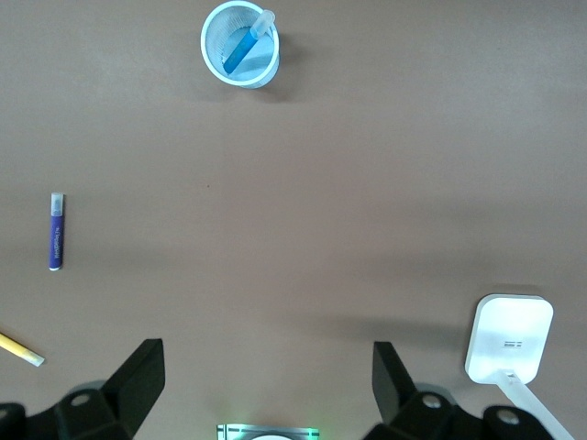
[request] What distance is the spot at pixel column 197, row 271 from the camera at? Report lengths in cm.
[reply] about 58.7 cm
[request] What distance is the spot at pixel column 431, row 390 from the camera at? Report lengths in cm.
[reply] about 64.1 cm
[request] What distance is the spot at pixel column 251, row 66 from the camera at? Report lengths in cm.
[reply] about 49.3 cm
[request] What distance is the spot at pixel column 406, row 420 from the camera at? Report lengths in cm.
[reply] about 9.7 cm
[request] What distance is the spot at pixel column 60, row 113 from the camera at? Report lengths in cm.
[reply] about 52.0 cm
